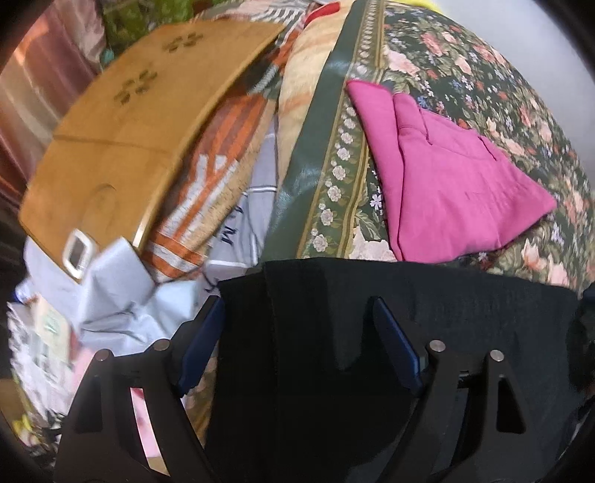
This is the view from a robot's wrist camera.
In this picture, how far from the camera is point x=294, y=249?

approx. 149 millimeters

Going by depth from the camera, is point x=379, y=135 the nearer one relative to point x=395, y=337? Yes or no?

no

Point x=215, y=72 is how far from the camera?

approx. 232 millimeters

